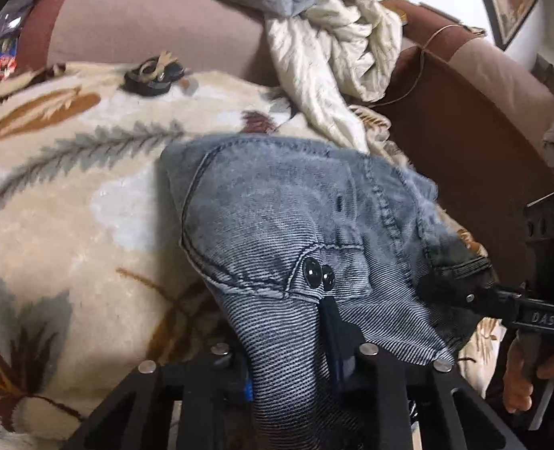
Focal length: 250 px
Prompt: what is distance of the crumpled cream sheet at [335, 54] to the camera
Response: Around 46.7 centimeters.

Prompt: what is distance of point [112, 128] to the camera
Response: Around 19.2 centimeters.

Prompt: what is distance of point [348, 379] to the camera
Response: Around 6.4 centimeters.

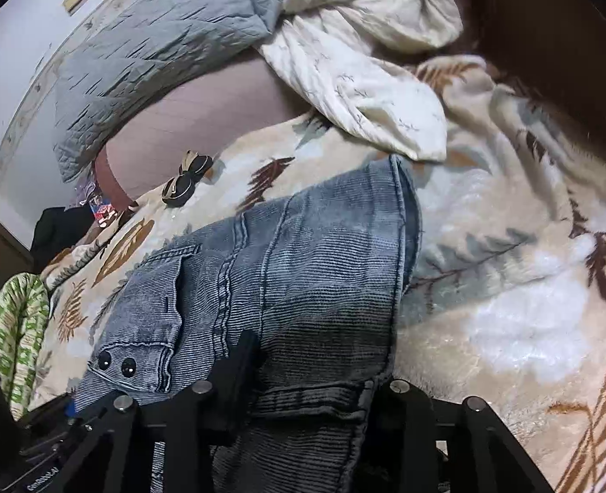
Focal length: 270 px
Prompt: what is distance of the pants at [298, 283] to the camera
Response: Around 13.4 centimeters.

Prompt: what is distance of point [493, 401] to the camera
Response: Around 9.7 centimeters.

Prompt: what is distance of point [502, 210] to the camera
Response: Around 17.6 centimeters.

